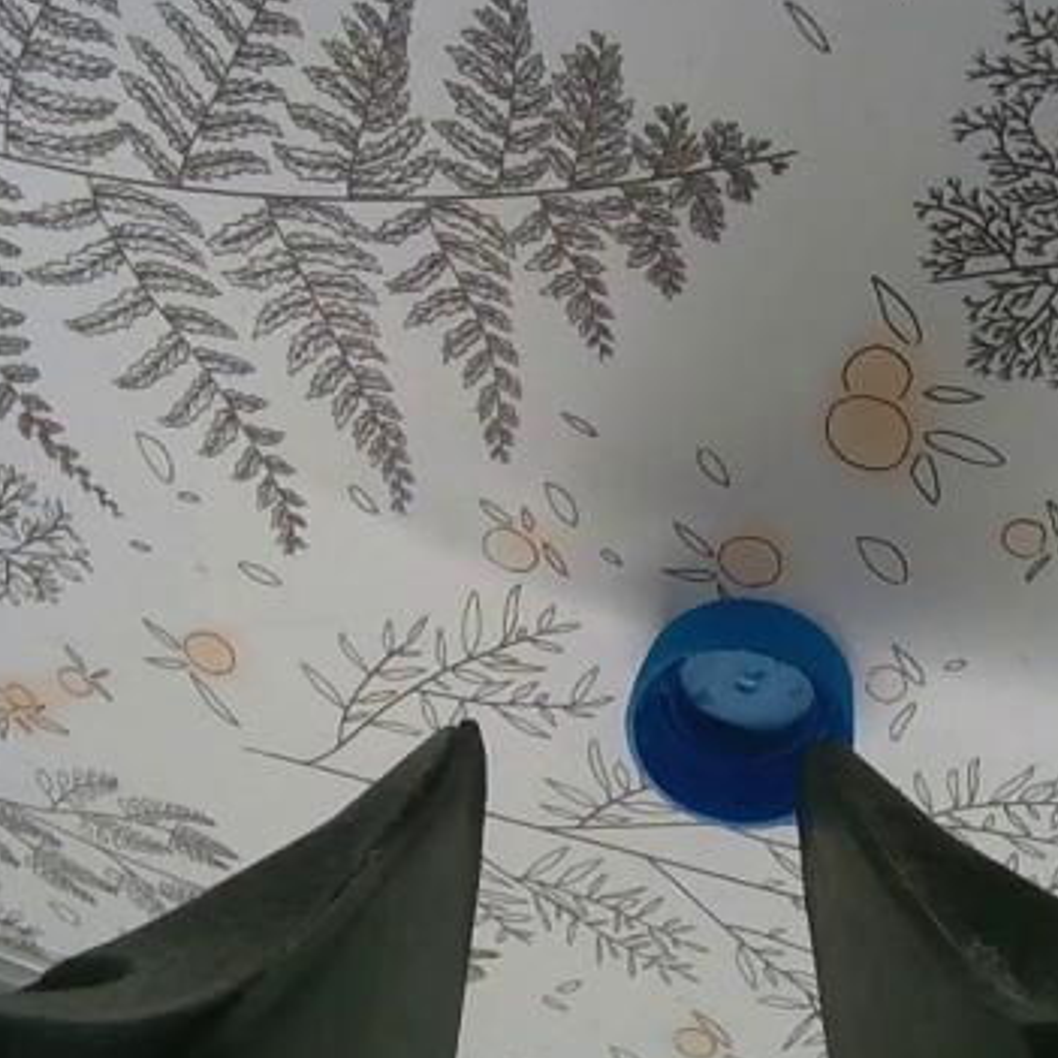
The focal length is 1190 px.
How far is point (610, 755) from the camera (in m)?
0.18
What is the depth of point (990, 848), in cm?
17.7
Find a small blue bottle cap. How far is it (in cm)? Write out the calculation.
Position in the image: (739, 685)
Edges: (666, 796), (810, 622)
Size in the image = sqrt((810 - 666)^2 + (796 - 622)^2) = 226 px
Real size ≈ 3.1 cm
Depth = focal length * real size / size in the image = 1190 * 3.1 / 226 = 16.3 cm
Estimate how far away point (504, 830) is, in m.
0.20
